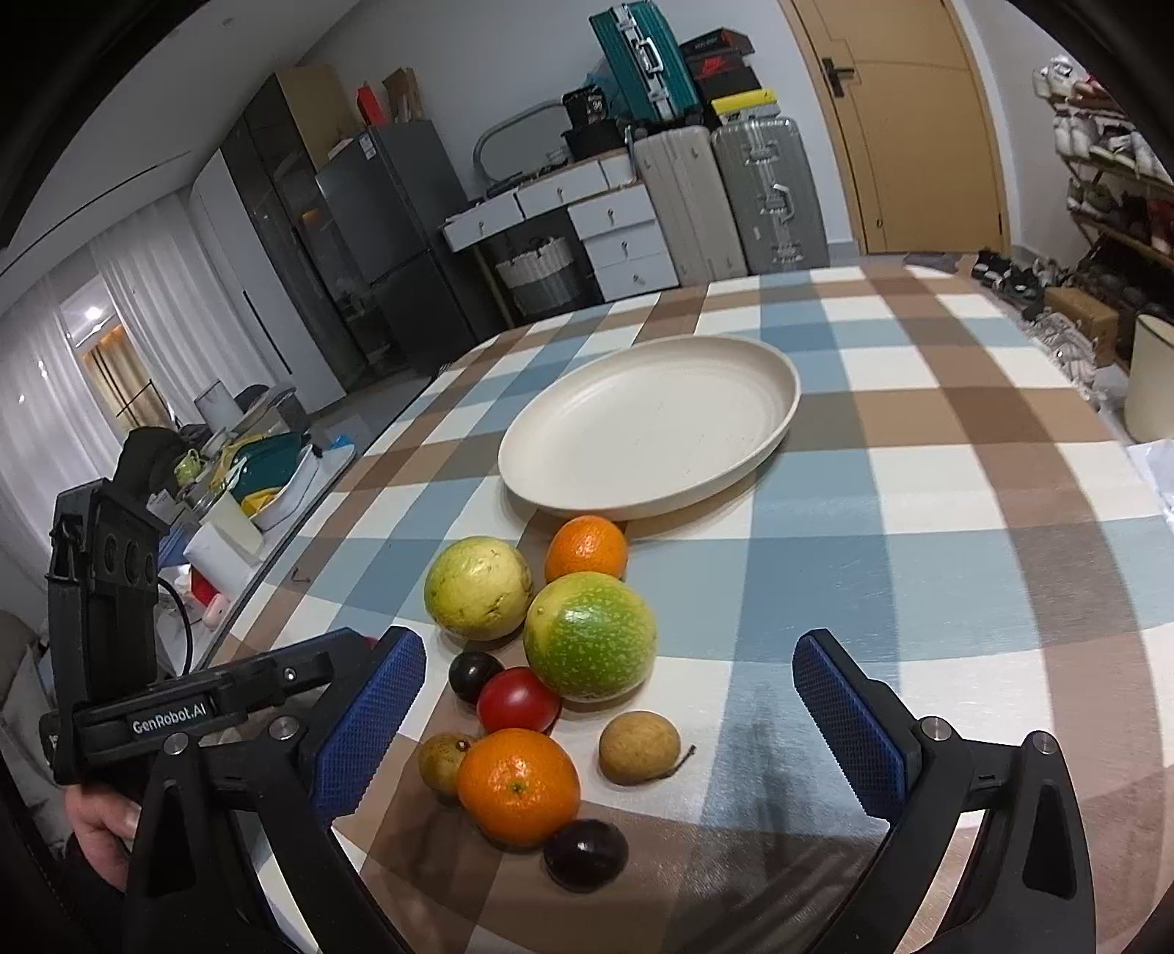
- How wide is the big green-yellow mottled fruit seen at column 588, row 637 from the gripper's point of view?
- I'd estimate 44 mm.
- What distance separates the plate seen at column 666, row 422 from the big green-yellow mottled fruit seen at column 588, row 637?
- Best guess: 189 mm.
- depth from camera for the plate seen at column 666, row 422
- About 294 mm from the camera.
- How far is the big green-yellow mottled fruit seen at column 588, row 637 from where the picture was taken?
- 138 mm from the camera.
